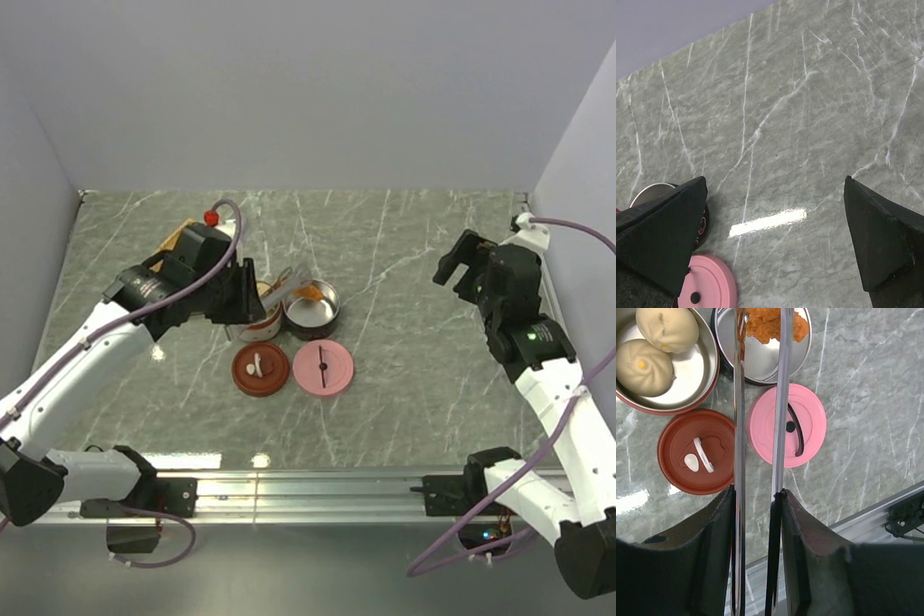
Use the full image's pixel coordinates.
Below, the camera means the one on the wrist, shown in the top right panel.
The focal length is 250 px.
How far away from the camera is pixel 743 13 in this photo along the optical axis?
528mm

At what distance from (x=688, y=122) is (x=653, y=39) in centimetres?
21.0

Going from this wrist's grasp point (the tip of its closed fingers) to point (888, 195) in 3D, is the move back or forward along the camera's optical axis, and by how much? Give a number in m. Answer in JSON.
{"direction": "forward", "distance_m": 0.193}

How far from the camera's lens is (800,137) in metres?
0.414

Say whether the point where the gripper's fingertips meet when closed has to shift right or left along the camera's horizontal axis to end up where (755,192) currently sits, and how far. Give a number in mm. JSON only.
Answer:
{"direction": "left", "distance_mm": 26}

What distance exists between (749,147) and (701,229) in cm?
15.8

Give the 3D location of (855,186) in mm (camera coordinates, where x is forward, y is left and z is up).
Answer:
(123, -43, -16)

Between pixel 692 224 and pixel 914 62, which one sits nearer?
pixel 692 224

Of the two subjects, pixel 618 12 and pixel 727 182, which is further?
pixel 618 12

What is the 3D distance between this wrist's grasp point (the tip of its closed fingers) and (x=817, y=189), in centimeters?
24.5

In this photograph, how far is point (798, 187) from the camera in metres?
0.393

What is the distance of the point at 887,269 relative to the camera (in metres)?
0.084

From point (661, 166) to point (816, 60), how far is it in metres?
0.359

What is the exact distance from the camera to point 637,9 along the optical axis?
48.8cm

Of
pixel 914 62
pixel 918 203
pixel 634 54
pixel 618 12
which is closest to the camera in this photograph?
pixel 918 203

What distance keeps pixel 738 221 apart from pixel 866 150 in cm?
23.2

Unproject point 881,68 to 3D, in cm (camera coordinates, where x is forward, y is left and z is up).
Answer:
(39.3, -17.8, 13.6)

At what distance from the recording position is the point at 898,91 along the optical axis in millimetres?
374

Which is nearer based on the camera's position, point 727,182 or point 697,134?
point 727,182

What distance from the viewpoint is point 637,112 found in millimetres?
575

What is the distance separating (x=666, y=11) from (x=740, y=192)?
38.4cm

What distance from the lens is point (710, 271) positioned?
0.392 metres

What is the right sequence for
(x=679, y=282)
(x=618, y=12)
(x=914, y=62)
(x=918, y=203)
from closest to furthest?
(x=679, y=282) → (x=918, y=203) → (x=914, y=62) → (x=618, y=12)

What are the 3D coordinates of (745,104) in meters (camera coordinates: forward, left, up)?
(0.472, 0.046, 0.091)

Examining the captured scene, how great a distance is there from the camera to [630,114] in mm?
583

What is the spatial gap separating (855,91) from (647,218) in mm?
381

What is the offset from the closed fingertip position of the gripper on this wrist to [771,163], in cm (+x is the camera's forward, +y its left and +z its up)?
(27.2, -0.1, 0.2)
